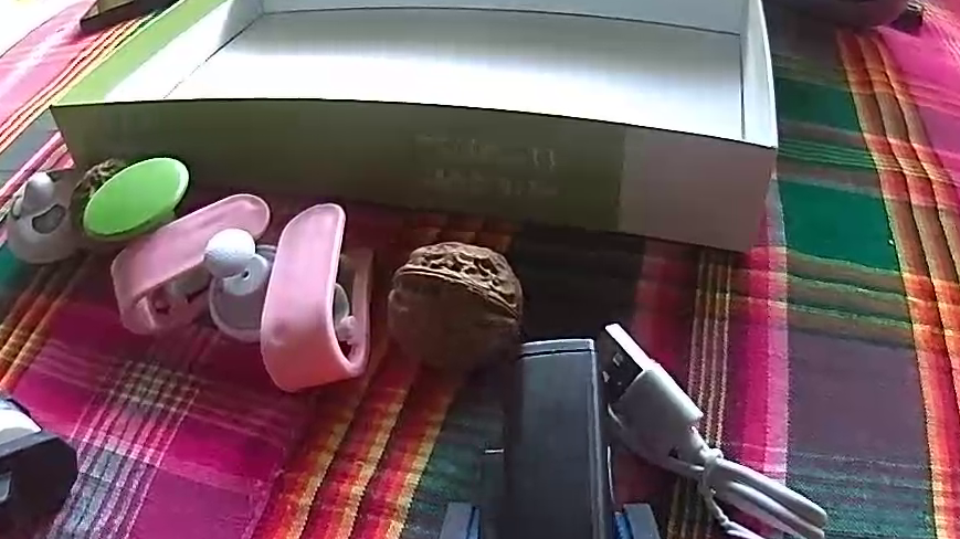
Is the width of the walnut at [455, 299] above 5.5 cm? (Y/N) N
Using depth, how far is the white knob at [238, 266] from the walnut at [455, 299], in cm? 5.1 cm or so.
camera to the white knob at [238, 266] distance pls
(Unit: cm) It's about 14.1 cm away.
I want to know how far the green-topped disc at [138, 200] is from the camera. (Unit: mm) I'd estimate 157 mm.
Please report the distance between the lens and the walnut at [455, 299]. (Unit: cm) 14.3 cm, roughly.
